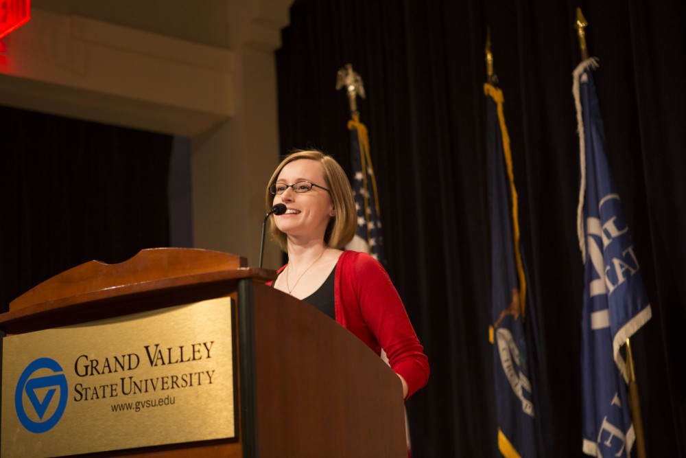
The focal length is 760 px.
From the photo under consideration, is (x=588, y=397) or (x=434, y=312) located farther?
(x=434, y=312)

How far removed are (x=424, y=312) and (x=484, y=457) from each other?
891mm

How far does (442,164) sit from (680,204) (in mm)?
1577

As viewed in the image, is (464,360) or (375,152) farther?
(375,152)

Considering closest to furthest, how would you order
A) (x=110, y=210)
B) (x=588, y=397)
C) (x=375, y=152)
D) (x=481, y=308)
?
(x=588, y=397)
(x=481, y=308)
(x=375, y=152)
(x=110, y=210)

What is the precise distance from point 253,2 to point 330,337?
15.9 feet

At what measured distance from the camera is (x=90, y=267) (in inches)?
52.3

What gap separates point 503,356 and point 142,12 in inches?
139

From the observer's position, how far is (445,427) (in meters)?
4.45

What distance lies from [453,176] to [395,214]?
49cm

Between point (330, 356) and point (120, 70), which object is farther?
point (120, 70)

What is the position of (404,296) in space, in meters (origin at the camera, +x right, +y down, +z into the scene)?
(0.38, 0.42, 4.75)

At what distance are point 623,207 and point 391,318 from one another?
223 cm

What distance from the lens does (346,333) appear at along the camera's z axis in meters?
1.36

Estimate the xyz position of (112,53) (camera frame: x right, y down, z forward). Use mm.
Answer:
(-1570, -1193, 5203)

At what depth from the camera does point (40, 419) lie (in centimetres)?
128

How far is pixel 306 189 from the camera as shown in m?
2.04

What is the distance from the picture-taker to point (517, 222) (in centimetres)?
404

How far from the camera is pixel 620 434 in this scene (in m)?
3.28

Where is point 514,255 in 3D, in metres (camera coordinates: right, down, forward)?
(0.91, 0.14, 4.04)

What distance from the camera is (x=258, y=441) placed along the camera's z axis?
1.10 metres

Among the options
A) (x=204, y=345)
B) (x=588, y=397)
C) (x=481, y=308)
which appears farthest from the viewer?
(x=481, y=308)

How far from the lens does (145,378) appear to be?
119cm
